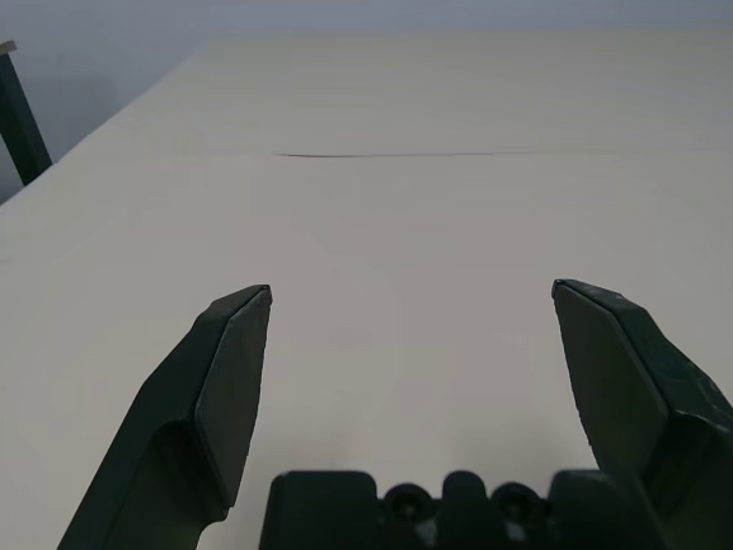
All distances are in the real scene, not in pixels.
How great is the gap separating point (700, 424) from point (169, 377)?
0.274 ft

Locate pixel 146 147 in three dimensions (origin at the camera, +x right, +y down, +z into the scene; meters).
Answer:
(-0.198, -0.115, 0.452)

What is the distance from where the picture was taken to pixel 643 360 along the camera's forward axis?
83 millimetres

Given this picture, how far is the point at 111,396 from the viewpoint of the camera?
0.202m

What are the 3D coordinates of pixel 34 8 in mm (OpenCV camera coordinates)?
(-729, -587, 1104)

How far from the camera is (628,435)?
0.084 m

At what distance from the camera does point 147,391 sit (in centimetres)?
8.2

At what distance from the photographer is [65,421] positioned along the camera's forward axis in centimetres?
19.2

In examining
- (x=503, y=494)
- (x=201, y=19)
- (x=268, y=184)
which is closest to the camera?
(x=503, y=494)

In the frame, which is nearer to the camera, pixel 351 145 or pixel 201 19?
pixel 351 145

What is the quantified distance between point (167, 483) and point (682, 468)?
79mm

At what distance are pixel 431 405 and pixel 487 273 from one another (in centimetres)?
10.0

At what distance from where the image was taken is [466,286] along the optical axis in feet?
0.858

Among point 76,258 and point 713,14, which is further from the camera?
point 713,14

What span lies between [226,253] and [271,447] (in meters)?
0.145

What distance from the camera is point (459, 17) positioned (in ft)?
2.825

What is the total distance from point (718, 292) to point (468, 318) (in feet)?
0.435

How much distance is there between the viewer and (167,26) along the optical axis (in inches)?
40.73

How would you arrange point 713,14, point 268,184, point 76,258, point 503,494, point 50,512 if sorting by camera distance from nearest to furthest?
point 503,494 → point 50,512 → point 76,258 → point 268,184 → point 713,14

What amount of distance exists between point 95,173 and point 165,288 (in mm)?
201

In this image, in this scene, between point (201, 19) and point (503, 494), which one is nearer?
point (503, 494)

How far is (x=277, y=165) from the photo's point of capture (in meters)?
0.408

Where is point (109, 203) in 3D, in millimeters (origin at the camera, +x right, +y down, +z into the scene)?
(-182, -51, 355)
